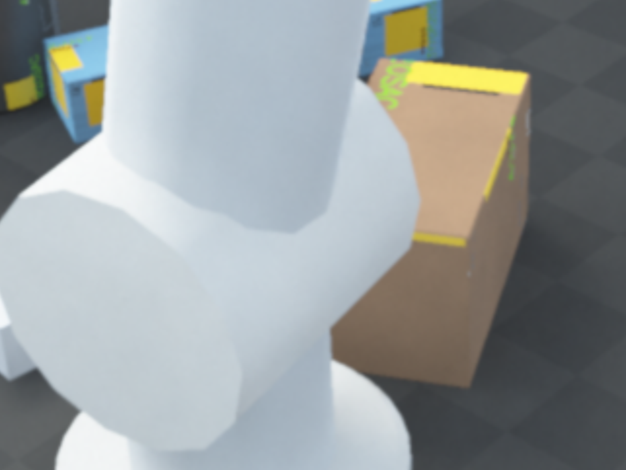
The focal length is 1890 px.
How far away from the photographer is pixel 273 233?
1.925 ft

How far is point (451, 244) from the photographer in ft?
2.37

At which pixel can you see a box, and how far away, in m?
(455, 223), 0.726 m

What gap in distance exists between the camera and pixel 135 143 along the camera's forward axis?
22.58 inches

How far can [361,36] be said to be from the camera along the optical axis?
0.57m

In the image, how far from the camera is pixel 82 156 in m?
0.60
